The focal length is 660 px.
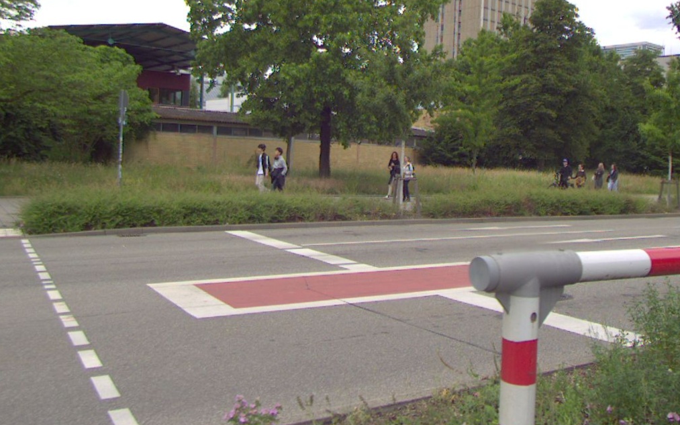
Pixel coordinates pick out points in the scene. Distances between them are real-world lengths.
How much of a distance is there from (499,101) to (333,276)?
3302cm

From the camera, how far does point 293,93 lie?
23.7 metres

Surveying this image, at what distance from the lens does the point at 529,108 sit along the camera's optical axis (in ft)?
125

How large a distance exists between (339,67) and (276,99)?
2.83 m

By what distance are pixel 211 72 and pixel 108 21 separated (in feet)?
64.3

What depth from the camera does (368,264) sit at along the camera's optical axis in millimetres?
10278

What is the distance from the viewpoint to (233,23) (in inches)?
1061

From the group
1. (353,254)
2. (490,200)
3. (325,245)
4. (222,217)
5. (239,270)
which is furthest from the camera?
(490,200)

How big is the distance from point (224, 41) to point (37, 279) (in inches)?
776

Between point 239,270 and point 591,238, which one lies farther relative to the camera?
point 591,238

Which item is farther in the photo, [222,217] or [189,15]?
[189,15]

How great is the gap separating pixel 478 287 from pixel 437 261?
2322mm

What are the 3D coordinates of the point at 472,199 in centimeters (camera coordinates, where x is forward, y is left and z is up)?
(2013, -406, 40)

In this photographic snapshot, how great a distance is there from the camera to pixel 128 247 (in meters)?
11.7

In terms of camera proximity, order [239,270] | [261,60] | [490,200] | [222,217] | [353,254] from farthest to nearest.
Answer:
[261,60] > [490,200] > [222,217] > [353,254] > [239,270]

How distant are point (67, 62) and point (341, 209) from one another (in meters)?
10.8

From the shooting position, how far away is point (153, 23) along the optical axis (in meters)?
50.3

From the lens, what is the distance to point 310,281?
28.4 feet

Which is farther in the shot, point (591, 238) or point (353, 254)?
point (591, 238)

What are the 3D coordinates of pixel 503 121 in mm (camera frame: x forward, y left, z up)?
(38818, -9681, 5193)

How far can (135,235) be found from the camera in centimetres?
1331

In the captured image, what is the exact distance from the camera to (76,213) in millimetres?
13954

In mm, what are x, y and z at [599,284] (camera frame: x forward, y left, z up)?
(8735, -3421, -907)
